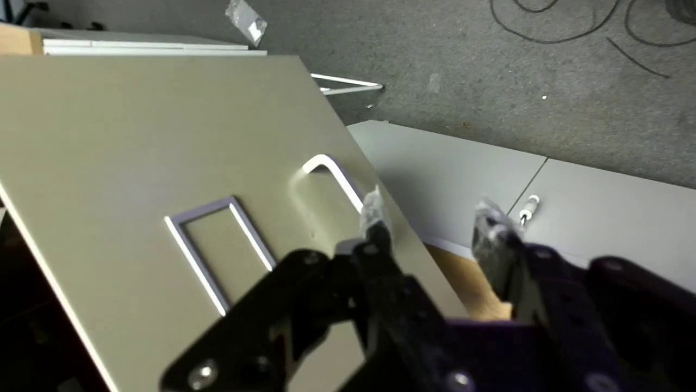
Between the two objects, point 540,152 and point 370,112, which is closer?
point 540,152

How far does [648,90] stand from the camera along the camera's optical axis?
1272 millimetres

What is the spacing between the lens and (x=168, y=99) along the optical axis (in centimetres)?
30.8

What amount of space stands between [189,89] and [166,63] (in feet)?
0.088

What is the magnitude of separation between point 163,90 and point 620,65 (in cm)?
145.1

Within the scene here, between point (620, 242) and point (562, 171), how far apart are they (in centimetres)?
44.5

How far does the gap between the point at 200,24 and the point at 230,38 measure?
22.8cm

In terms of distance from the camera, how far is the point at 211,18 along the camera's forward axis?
79.11 inches

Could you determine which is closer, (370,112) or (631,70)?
(631,70)

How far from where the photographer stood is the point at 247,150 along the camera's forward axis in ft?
1.077

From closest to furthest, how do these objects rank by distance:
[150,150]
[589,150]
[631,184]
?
[150,150], [631,184], [589,150]

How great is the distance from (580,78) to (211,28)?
1.701 m

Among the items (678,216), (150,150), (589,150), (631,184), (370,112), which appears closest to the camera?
(150,150)

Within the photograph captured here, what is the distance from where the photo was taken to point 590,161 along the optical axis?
1.392 meters

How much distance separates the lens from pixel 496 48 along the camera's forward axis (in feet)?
4.710

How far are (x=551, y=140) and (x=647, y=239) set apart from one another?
0.741 m

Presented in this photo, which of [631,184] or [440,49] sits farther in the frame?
[440,49]

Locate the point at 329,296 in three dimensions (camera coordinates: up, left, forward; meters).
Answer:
(-0.030, 0.006, 0.120)

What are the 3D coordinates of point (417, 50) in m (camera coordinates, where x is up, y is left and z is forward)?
(0.574, -0.264, 1.560)

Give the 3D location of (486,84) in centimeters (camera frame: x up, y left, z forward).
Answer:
(42.1, -50.6, 147.9)

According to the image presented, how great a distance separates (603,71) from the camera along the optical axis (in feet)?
4.307

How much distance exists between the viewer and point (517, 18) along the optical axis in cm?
138.3

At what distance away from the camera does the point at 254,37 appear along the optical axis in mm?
1926
